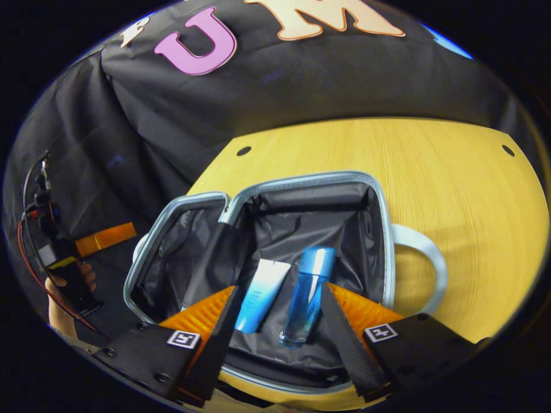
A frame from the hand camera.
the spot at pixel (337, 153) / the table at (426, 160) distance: 21 cm
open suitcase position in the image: (305, 179)
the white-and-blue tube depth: 23 cm
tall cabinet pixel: no tall cabinet in this image
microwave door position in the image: no microwave door in view
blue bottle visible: yep
